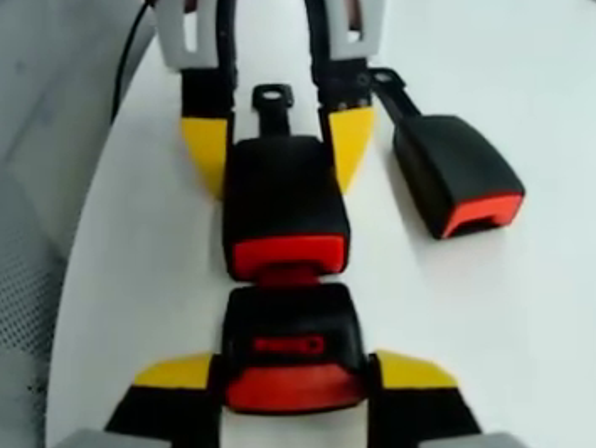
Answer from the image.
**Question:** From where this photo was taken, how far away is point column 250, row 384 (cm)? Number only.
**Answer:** 10.6

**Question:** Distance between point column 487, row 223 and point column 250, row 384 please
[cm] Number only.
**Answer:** 13.5

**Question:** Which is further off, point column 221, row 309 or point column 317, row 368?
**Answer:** point column 221, row 309

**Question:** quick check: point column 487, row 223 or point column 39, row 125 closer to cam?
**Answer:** point column 487, row 223

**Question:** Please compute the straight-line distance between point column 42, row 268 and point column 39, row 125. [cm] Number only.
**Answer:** 10.4

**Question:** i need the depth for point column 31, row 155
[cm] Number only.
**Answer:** 18.4

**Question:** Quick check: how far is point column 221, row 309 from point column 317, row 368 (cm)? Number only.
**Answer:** 5.6

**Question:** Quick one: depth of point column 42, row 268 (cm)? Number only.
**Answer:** 17.3

